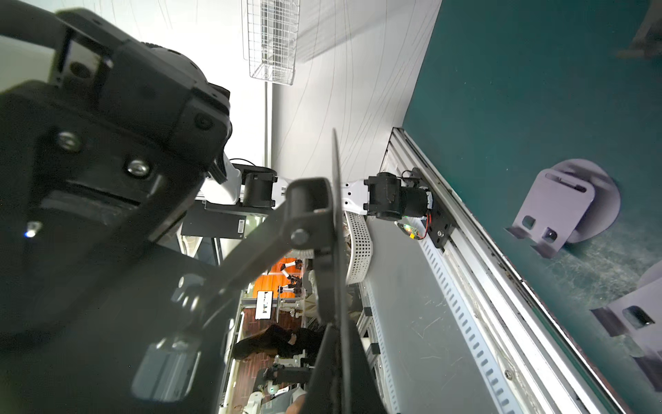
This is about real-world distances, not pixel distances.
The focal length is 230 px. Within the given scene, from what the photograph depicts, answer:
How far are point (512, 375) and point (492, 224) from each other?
187 mm

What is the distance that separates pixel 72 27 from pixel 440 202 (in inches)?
19.49

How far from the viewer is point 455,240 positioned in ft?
1.425

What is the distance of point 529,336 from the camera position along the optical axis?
290mm

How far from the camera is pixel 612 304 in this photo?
214mm

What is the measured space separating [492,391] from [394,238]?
0.376m

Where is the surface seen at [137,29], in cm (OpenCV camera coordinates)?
(-43.6, -34.6, 50.0)

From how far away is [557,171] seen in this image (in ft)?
0.847

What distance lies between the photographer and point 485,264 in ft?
1.208

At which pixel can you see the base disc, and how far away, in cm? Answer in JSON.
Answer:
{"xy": [603, 200], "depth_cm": 23.3}

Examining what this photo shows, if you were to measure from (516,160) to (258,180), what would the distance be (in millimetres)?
420

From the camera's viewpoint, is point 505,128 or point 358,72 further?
point 358,72

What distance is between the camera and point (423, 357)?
1.612 feet

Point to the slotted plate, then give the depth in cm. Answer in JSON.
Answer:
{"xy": [554, 205], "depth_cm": 25.9}

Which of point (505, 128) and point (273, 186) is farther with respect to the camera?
point (273, 186)

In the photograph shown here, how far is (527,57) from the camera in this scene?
325mm

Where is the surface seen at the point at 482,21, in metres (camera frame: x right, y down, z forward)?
(0.255, -0.299, 0.414)

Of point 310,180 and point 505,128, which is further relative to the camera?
point 505,128

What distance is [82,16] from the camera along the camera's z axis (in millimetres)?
74
